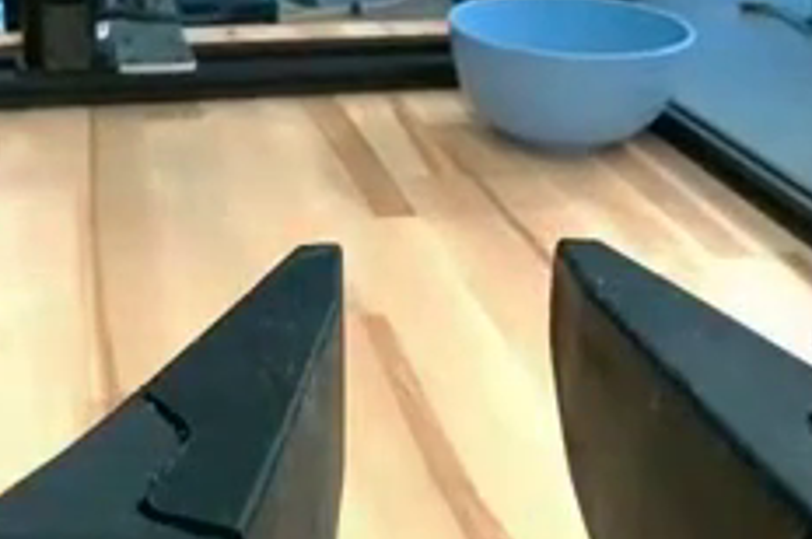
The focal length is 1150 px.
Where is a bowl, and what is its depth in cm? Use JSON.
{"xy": [582, 89], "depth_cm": 64.9}
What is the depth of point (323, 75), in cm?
78.3
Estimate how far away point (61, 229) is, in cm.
56.9
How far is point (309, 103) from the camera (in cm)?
76.5
